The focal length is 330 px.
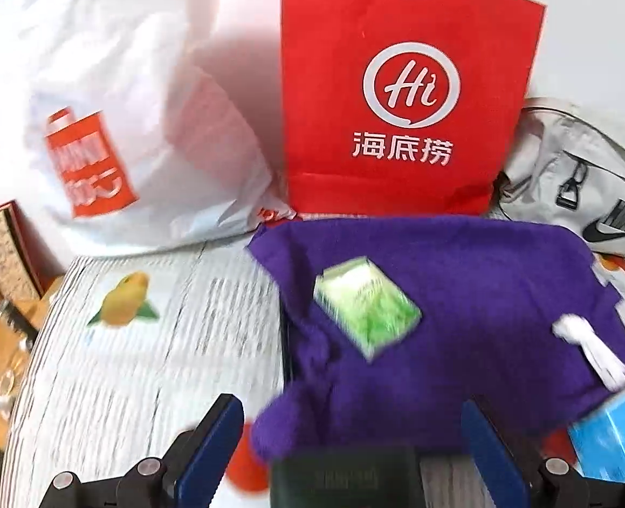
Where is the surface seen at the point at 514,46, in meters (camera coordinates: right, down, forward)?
(0.167, -0.197, 0.214)

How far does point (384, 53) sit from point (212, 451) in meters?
0.291

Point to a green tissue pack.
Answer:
(365, 306)

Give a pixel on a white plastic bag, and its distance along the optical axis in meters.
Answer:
(131, 115), 0.198 meters

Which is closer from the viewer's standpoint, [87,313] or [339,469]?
[339,469]

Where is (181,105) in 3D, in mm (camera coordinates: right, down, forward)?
(-99, -114, 218)

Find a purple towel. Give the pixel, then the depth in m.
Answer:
(444,314), 0.268 m

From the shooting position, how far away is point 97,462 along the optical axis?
0.581ft

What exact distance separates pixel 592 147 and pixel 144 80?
17.12 inches

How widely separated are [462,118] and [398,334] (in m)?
0.208

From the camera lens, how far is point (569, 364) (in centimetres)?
21.9

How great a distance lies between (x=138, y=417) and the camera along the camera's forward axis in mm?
208

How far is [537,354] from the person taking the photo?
0.234 metres

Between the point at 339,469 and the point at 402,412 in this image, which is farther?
the point at 402,412

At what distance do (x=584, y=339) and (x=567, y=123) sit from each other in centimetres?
23.6

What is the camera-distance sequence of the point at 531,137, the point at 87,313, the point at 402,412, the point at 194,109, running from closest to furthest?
1. the point at 402,412
2. the point at 194,109
3. the point at 87,313
4. the point at 531,137

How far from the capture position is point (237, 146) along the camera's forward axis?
0.292 meters

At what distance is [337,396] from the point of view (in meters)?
0.218

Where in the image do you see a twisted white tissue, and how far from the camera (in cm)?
[592,344], 20.9 cm

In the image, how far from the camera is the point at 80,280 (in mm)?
310

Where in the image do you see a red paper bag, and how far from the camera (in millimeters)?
(400, 98), 267 millimeters

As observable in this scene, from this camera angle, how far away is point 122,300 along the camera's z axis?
11.28 inches

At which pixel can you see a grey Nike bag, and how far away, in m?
(589,185), 0.286 m
